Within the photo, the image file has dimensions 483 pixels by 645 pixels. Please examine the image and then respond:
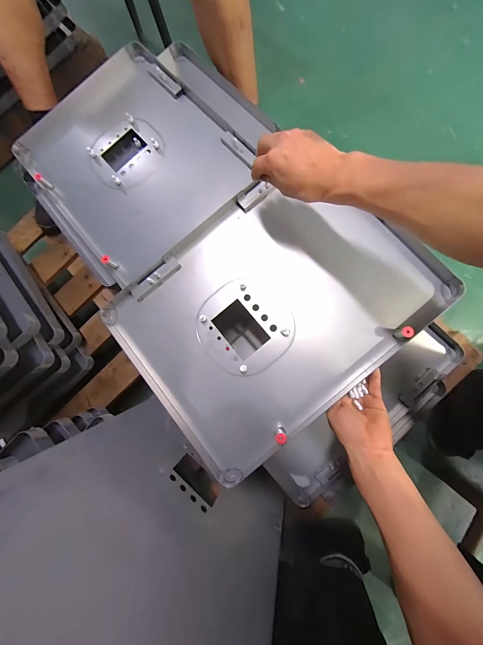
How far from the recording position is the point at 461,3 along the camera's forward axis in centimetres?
83.1

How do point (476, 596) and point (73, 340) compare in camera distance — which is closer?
point (476, 596)

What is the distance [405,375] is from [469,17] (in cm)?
116.9

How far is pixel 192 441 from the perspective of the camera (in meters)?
0.410

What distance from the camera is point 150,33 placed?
931 millimetres

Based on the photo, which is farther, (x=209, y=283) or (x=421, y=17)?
(x=421, y=17)

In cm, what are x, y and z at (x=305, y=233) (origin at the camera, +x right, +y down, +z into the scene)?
(11.0, -15.2, 45.0)

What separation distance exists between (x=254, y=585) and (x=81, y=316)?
0.668 m

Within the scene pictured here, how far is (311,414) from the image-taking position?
1.322 feet

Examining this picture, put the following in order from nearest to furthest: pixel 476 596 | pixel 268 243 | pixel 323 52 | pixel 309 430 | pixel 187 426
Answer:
pixel 476 596
pixel 187 426
pixel 268 243
pixel 309 430
pixel 323 52

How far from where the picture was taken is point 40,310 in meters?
0.579

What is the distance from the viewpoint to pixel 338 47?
32.47 inches

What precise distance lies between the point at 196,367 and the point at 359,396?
0.264 metres

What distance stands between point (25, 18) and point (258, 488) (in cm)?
103.9

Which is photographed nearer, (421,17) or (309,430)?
(309,430)

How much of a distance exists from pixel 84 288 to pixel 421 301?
769 mm

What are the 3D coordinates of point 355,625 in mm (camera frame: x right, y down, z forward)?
(148, 393, 342)

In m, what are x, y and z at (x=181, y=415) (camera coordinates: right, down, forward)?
(-0.096, 0.150, 0.427)

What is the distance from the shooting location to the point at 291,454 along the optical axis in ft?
1.896

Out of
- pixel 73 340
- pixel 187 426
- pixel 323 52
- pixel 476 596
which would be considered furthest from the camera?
pixel 323 52

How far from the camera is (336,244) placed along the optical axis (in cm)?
43.4

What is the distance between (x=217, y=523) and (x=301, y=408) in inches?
8.64

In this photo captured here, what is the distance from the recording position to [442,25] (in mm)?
854
